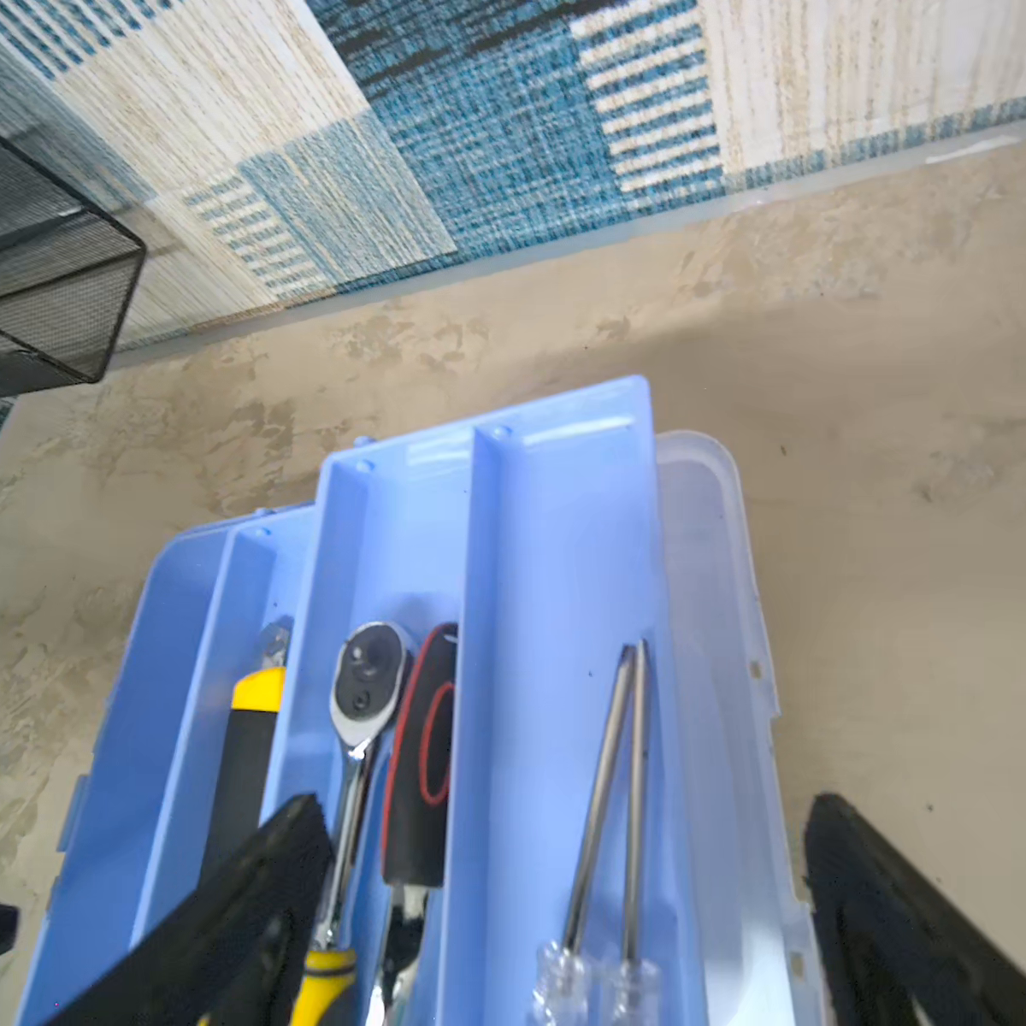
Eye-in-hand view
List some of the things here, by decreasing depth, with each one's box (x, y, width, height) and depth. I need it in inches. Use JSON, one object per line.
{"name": "blue plastic toolbox", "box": [19, 378, 806, 648], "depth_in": 7.5}
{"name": "black red handled tool", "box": [369, 623, 89, 403], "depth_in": 6.0}
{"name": "metal screwdriver", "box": [528, 645, 112, 381], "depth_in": 5.1}
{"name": "metal screwdriver", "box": [599, 640, 61, 386], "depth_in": 5.0}

